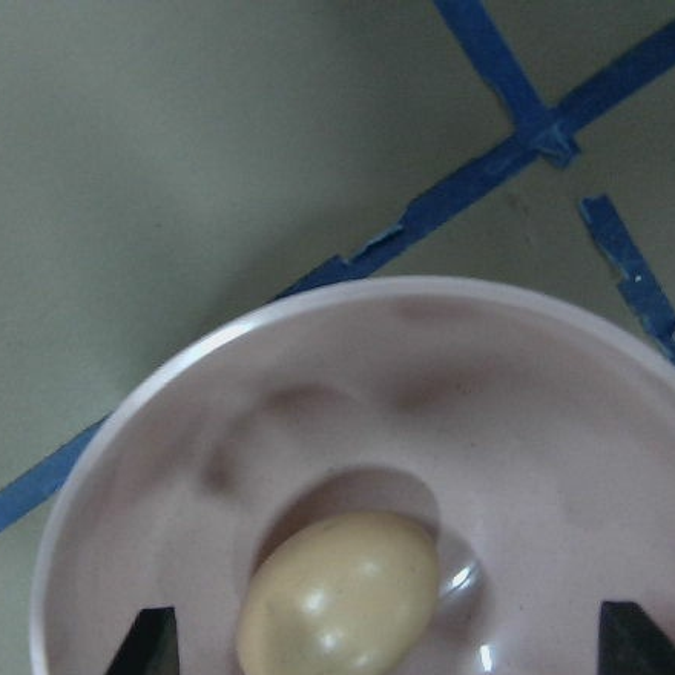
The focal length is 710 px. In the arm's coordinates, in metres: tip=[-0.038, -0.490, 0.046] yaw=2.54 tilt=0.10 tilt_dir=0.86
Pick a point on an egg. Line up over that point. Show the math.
Egg: at (339, 605)
Going straight down, the gripper lands at: (378, 587)
Error right in the picture ≈ -0.009 m
Error up in the picture ≈ -0.004 m
Picture right, in the arm's axes = (cos(yaw), sin(yaw)) = (cos(2.54), sin(2.54)) = (-0.824, 0.566)
Picture up, in the arm's axes = (-sin(yaw), cos(yaw)) = (-0.566, -0.824)
Move = error right * picture right + error up * picture up = -0.009 * (-0.824, 0.566) + (-0.004) * (-0.566, -0.824) = (0.010, -0.002) m
Target = tip + move = (-0.038, -0.490) + (0.010, -0.002) = (-0.028, -0.492) m
Distance to move = sqrt(0.010^2 + (-0.002)^2) = 0.010 m
Already lined up (within 0.02 m)? 0.010 < 0.02, so yes
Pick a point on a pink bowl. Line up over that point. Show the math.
Pink bowl: at (574, 476)
Going straight down, the gripper lands at: (378, 587)
Error right in the picture ≈ 0.051 m
Error up in the picture ≈ 0.025 m
Picture right, in the arm's axes = (cos(yaw), sin(yaw)) = (cos(2.54), sin(2.54)) = (-0.824, 0.566)
Picture up, in the arm's axes = (-sin(yaw), cos(yaw)) = (-0.566, -0.824)
Move = error right * picture right + error up * picture up = 0.051 * (-0.824, 0.566) + 0.025 * (-0.566, -0.824) = (-0.056, 0.008) m
Target = tip + move = (-0.038, -0.490) + (-0.056, 0.008) = (-0.094, -0.482) m
Distance to move = sqrt((-0.056)^2 + 0.008^2) = 0.057 m
Already lined up (within 0.02 m)? 0.057 >= 0.02, so no
